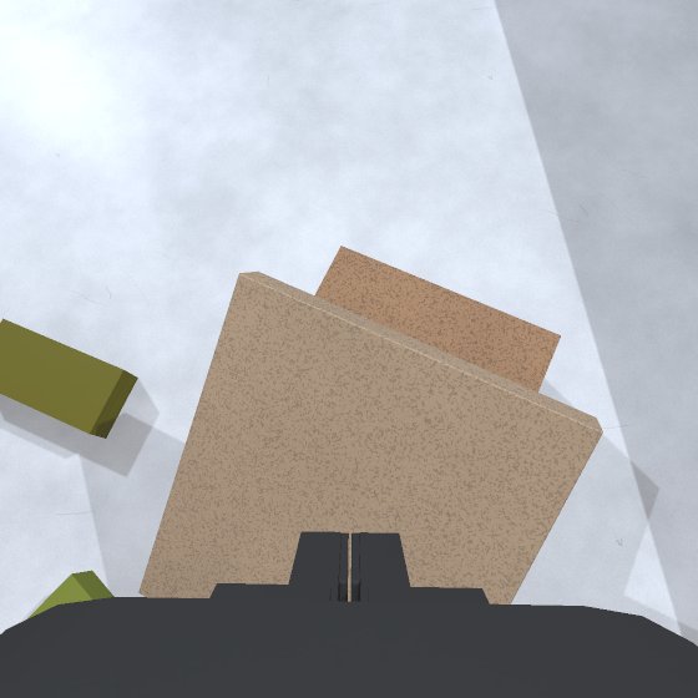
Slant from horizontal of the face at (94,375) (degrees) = 0 degrees
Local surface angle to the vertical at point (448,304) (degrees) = 90 degrees
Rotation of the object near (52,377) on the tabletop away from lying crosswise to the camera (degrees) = 23 degrees
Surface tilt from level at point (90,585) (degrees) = 89 degrees
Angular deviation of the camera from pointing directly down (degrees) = 17 degrees
